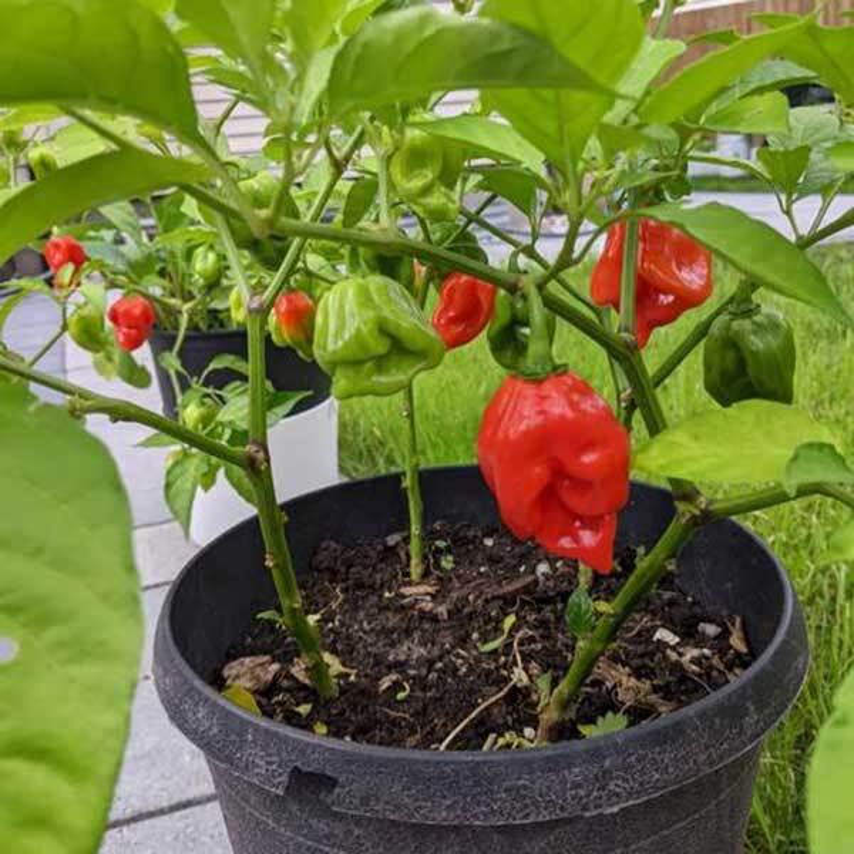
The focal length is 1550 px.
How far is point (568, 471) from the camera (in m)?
0.434
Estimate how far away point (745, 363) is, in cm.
47.3
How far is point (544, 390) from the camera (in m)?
0.435
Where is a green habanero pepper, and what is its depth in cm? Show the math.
Pixel: (373, 338)
Edge pixels: (320, 305), (429, 369)
Apparent span = √((429 − 320)² + (369 − 305)²) = 126 px
Actual span ≈ 3.5 cm
Depth = focal length × actual span / apparent span = 1550 × 3.5 / 126 = 43.1 cm
